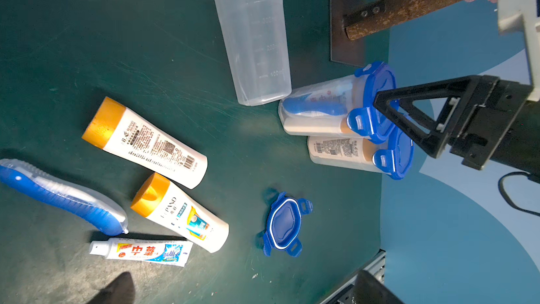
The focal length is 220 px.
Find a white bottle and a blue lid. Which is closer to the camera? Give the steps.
White bottle: pixel (118, 131), depth ≈ 19.7 cm
Blue lid: pixel (367, 121), depth ≈ 25.6 cm
Depths: 19.7 < 25.6
Answer: white bottle
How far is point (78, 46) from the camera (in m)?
0.195
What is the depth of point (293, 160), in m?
0.388
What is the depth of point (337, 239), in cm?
50.1
